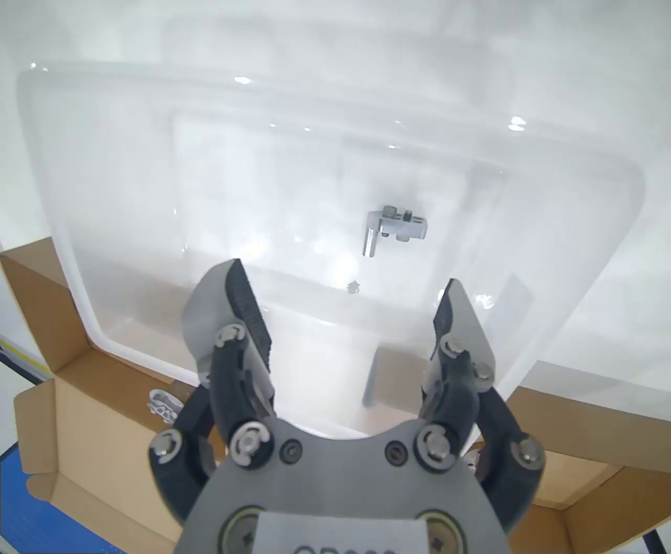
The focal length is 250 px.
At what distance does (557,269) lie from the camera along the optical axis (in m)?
0.173

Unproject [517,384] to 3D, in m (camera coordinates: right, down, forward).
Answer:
(0.169, 0.096, 0.222)

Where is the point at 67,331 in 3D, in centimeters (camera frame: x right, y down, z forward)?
(-41.0, 8.1, 36.1)

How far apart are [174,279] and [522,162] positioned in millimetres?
316

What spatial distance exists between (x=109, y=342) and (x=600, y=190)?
0.374 meters

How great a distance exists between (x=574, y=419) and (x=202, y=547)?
0.959ft

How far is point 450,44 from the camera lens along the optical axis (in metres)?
0.133

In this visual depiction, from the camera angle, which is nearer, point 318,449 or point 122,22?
point 318,449

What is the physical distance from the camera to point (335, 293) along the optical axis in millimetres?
227

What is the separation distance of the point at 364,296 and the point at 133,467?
1.325 ft

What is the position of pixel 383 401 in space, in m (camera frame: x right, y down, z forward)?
(0.038, 0.090, 0.184)

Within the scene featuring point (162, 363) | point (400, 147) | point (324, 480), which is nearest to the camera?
point (324, 480)

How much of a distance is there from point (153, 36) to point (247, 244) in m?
0.168

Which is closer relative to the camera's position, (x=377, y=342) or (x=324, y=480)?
(x=324, y=480)

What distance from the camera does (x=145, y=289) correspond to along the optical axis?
0.817 feet

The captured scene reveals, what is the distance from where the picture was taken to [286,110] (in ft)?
0.561

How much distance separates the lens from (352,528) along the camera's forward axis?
0.155 ft

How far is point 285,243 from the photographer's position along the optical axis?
0.217 m

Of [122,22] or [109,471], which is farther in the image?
[109,471]

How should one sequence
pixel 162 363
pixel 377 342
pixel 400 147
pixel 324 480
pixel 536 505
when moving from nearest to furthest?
pixel 324 480, pixel 400 147, pixel 162 363, pixel 377 342, pixel 536 505

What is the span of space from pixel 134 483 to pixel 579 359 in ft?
1.795

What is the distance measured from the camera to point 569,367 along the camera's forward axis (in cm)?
20.3

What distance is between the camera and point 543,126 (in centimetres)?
13.9
